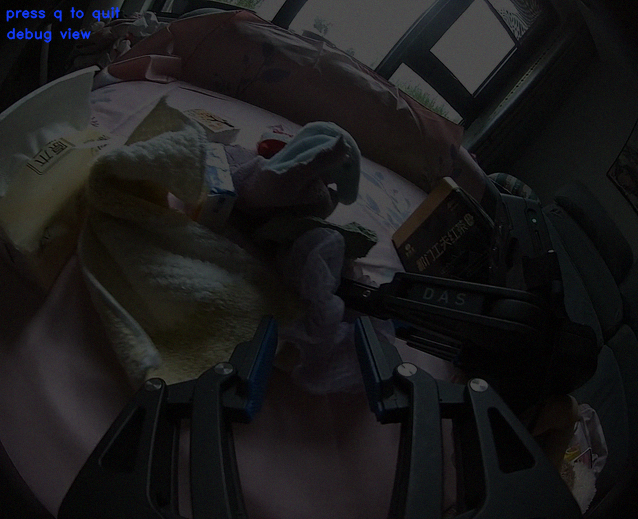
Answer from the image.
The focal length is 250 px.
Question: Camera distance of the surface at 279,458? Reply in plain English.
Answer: Looks like 10cm.

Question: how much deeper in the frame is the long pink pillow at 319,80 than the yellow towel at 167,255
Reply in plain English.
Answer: Roughly 33cm.

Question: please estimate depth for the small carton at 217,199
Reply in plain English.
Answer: Somewhere near 15cm.

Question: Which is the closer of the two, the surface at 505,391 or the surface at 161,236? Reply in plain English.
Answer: The surface at 505,391 is closer to the camera.

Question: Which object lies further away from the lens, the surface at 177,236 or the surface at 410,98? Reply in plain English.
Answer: Looks like the surface at 410,98.

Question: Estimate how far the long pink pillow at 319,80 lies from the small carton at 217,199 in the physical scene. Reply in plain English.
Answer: ~48cm

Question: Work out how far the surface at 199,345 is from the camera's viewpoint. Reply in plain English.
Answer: About 11cm from the camera.

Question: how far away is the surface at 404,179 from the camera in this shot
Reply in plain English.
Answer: Around 59cm.

